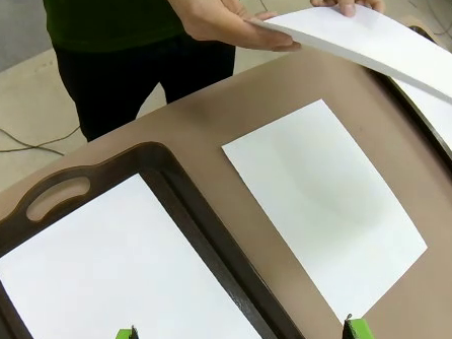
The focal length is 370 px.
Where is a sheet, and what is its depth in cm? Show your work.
Location: (320, 191)
Edges: (273, 122), (388, 288)
Size in the image = √((388 - 273)² + (288 - 122)²) = 202 px
Physical size ≈ 29.4 cm
Depth = focal length × physical size / size in the image = 370 × 29.4 / 202 = 53.9 cm
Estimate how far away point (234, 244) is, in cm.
43.0
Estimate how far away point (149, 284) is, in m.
0.402
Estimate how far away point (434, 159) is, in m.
0.598
